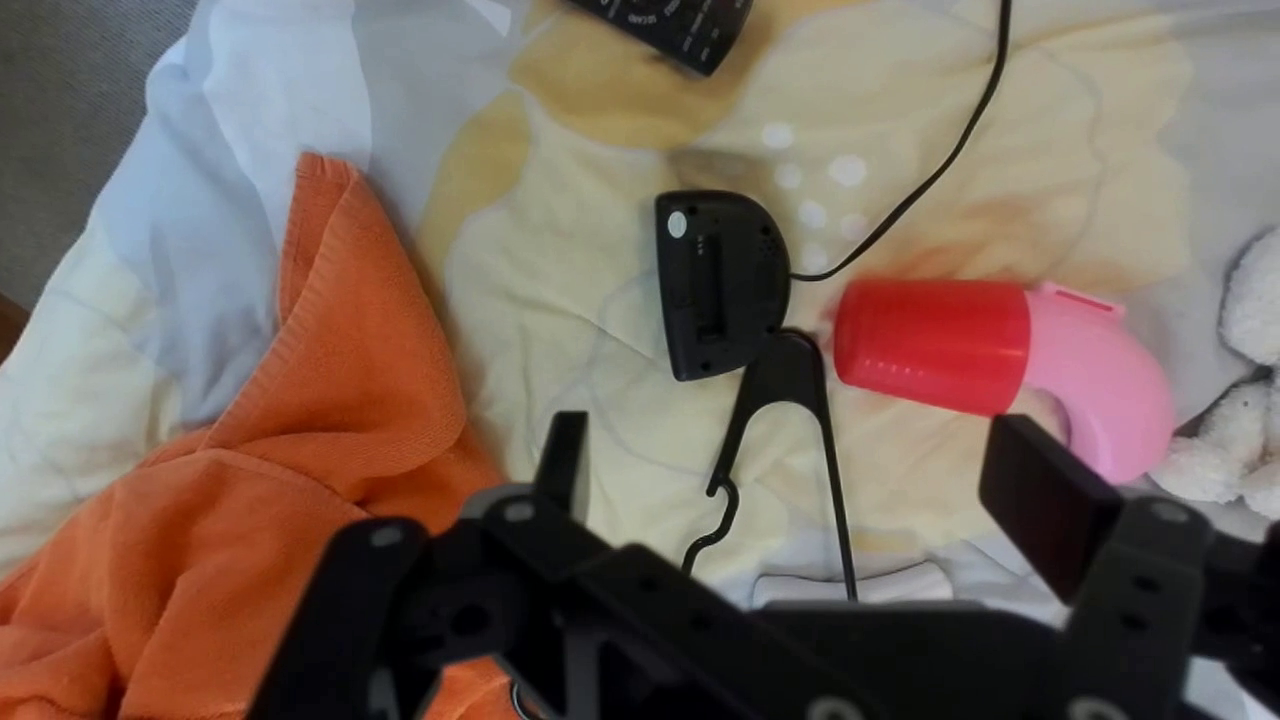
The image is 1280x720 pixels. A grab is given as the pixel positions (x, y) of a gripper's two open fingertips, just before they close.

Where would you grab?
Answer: [[672, 477], [771, 501]]

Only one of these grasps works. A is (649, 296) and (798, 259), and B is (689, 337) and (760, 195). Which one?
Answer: A

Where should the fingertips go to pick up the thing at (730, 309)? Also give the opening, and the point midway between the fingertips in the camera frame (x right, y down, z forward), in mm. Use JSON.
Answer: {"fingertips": [[642, 285], [805, 265]], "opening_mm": 90, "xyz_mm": [43, -48, 405]}

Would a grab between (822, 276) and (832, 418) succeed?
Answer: No

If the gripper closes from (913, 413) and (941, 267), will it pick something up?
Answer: Yes

